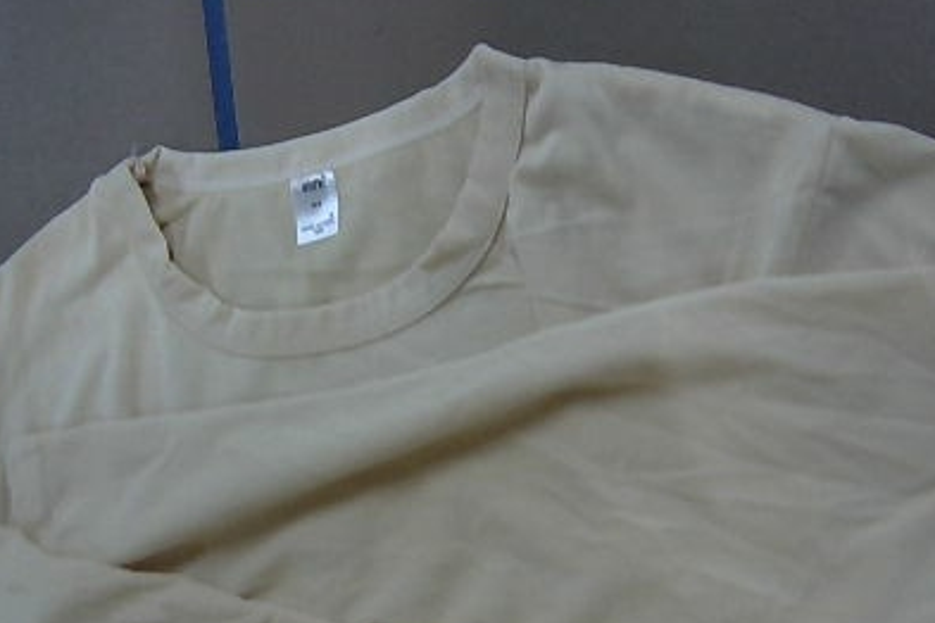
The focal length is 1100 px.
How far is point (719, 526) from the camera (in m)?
0.353
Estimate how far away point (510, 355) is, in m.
0.381
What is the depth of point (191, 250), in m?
0.445
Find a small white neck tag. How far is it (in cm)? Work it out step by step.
Location: (315, 193)
Edges: (312, 175), (319, 239)
Apparent size = √((319 - 312)² + (239 - 175)²) = 64 px
Physical size ≈ 2.5 cm
Distance from the camera = focal length · physical size / apparent size = 1100 · 2.5 / 64 = 43.0 cm
